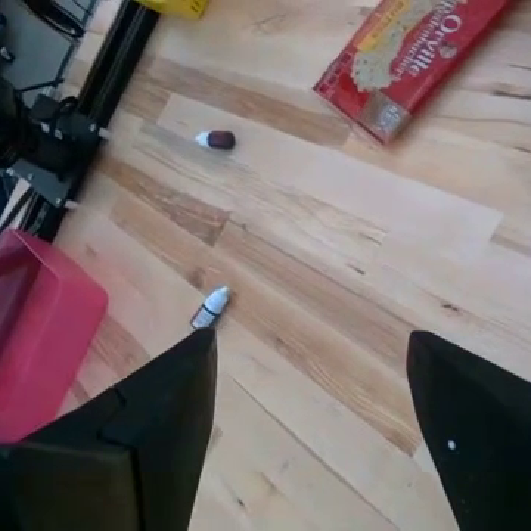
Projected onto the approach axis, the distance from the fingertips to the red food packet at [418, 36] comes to 0.325 m.
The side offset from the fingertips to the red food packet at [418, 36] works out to 0.106 m to the right.
